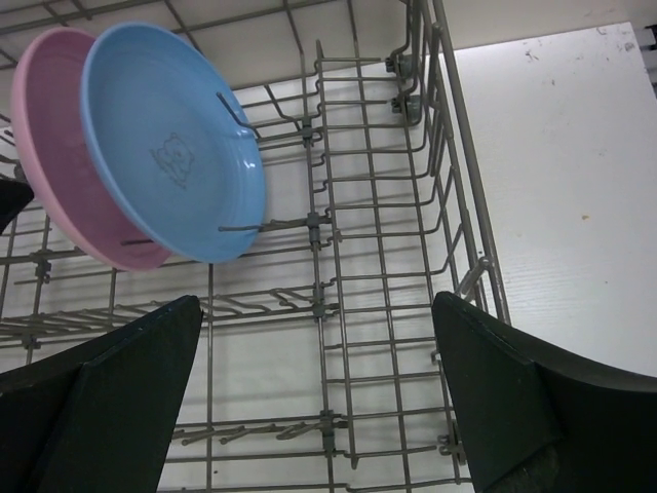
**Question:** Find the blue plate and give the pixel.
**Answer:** 170,143

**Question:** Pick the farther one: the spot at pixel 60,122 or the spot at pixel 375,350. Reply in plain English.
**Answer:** The spot at pixel 375,350 is deeper.

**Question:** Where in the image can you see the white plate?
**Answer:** I can't see the white plate here.

